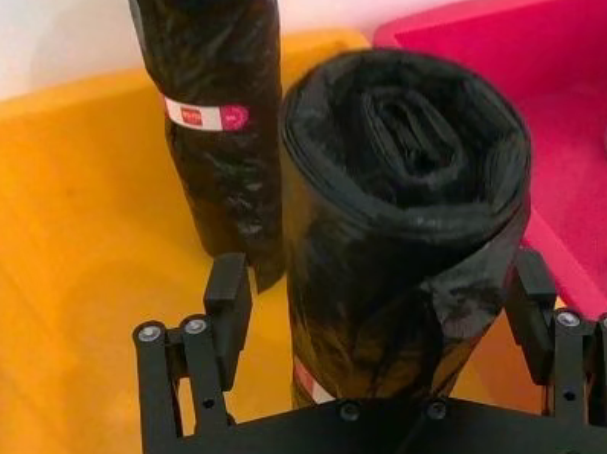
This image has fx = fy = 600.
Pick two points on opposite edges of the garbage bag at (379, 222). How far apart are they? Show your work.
Real size: about 4.3 cm
Edge pixels: (286, 224), (526, 220)
Size in pixels = sqrt((526 - 286)^2 + (224 - 220)^2) = 240 px
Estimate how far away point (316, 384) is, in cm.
14.9
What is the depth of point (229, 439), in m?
0.109
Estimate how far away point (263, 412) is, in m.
0.238
